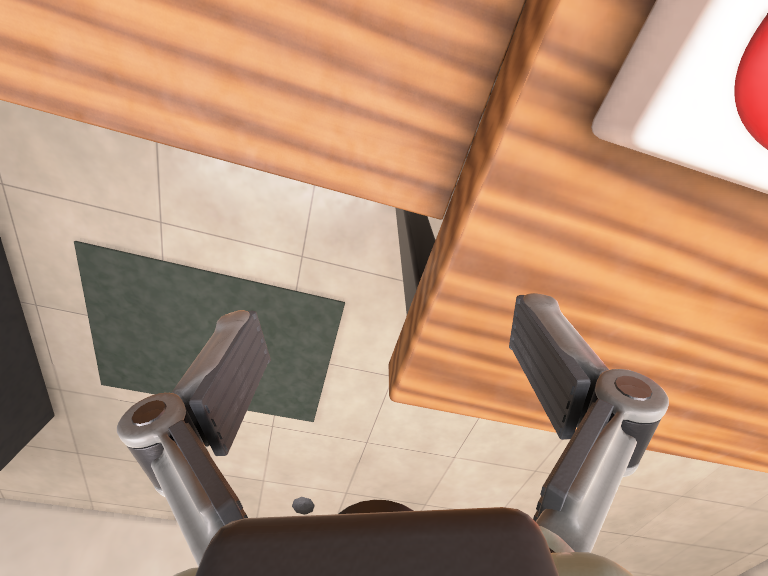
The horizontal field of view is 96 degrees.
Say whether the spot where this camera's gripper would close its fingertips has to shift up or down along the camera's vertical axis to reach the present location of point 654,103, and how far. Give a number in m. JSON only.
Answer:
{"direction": "up", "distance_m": 0.140}

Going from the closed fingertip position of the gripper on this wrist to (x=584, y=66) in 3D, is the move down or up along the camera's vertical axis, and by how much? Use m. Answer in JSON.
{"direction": "up", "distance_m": 0.195}

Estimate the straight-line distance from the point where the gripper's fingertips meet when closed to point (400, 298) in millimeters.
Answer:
1255

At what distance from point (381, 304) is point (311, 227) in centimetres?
41.2

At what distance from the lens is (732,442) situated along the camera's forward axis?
0.53 metres

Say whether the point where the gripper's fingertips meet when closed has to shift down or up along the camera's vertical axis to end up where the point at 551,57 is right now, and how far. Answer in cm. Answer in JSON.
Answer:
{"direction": "up", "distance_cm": 20.0}

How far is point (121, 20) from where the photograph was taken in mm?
321

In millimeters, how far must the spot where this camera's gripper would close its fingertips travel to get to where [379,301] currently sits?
1261

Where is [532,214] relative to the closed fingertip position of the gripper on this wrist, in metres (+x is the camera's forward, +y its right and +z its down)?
(0.209, 0.147, -0.088)

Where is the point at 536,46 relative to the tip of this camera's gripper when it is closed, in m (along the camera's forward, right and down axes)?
(0.142, 0.121, -0.209)

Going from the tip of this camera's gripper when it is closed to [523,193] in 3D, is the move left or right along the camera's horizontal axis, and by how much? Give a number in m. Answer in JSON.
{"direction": "right", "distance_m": 0.133}

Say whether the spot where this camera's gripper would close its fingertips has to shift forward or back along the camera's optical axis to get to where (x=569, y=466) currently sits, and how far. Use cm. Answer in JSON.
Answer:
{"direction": "back", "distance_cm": 6.5}

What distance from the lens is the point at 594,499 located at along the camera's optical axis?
7.1 cm

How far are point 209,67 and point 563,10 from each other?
1.039ft

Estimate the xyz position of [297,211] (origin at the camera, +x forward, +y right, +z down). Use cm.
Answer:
(120.5, -30.1, -26.6)

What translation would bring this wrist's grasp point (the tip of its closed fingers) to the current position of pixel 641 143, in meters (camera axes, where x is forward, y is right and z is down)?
(0.111, 0.182, -0.118)

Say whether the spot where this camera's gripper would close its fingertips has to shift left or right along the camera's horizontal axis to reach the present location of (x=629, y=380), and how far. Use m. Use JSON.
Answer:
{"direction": "right", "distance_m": 0.061}

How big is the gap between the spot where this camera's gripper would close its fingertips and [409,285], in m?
0.51

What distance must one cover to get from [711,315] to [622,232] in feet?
0.58

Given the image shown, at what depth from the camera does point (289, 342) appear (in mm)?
1486
